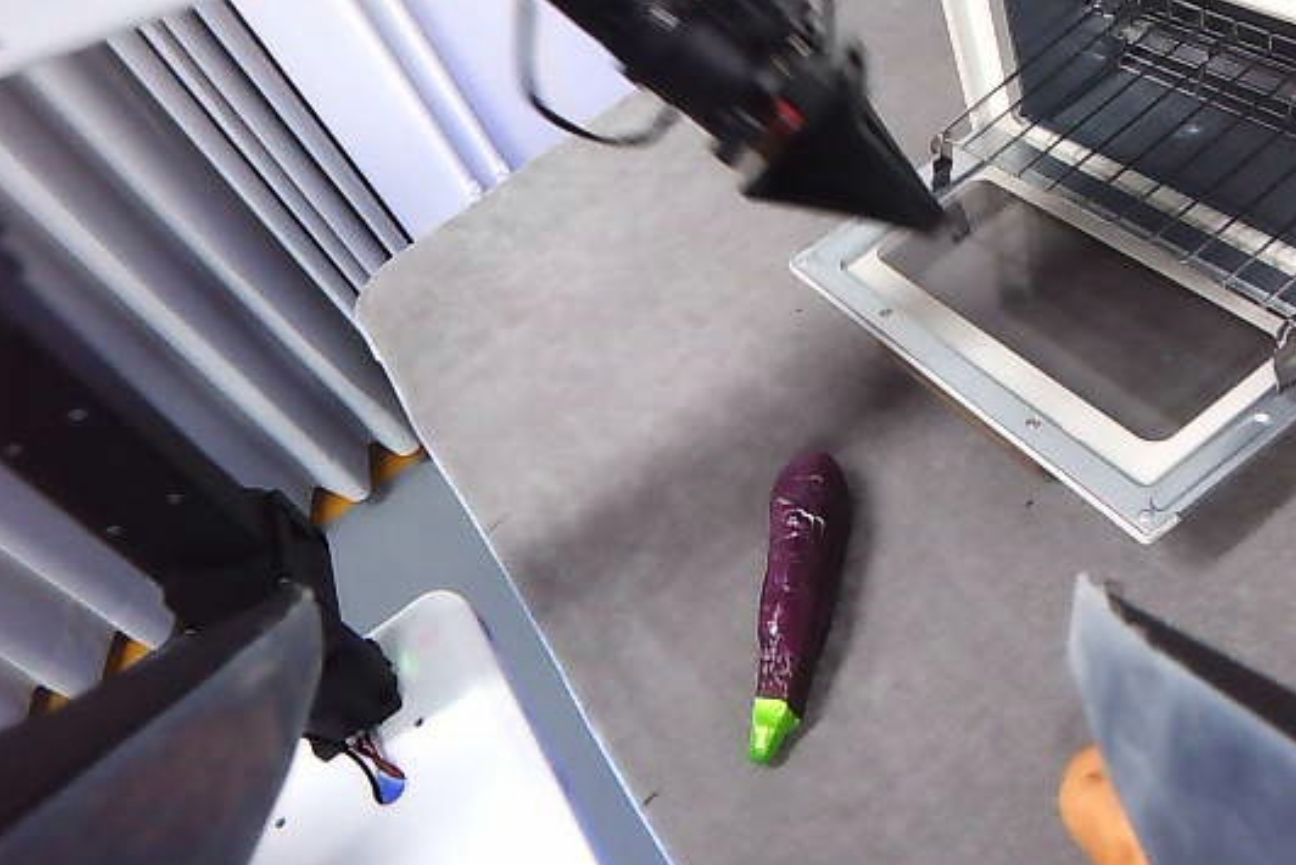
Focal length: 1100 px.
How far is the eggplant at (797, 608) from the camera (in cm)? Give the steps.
True size: about 4.0 cm
Edge pixels: (758, 604), (834, 612)
Apparent size = sqrt((834 - 758)^2 + (612 - 604)^2) = 76 px
Depth = focal length * true size / apparent size = 1100 * 4.0 / 76 = 57.9 cm
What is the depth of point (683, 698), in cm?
57.9
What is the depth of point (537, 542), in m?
0.680
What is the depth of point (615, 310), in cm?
78.5
